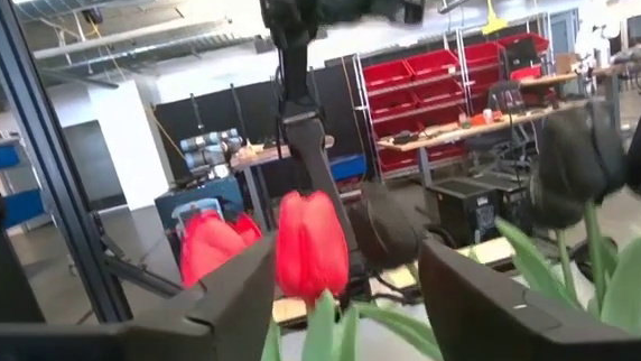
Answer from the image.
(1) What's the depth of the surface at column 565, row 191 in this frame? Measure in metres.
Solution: Roughly 0.16 metres.
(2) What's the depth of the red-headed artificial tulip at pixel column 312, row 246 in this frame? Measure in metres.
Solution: Roughly 0.14 metres.
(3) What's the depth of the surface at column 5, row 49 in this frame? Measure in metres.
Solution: Roughly 0.45 metres.
